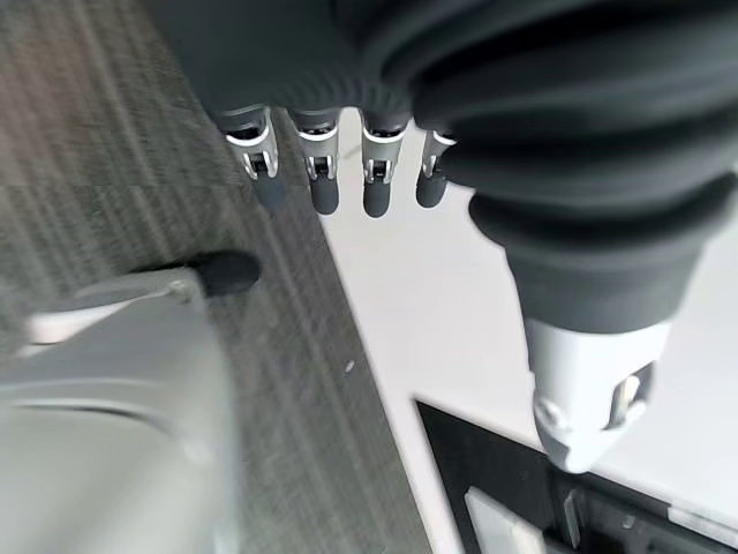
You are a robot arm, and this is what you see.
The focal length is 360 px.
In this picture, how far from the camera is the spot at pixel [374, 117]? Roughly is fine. Roughly 12 centimeters
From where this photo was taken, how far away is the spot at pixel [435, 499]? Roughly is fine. Roughly 82 centimeters
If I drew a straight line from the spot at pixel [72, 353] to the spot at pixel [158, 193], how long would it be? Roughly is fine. Roughly 39 centimeters
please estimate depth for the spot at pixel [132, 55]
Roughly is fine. Roughly 51 centimeters
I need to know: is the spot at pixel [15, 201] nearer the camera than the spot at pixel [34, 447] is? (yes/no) No
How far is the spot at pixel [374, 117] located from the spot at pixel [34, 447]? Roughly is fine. Roughly 20 centimeters
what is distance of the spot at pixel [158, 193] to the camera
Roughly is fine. Roughly 54 centimeters
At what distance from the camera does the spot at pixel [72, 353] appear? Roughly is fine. Roughly 23 centimeters
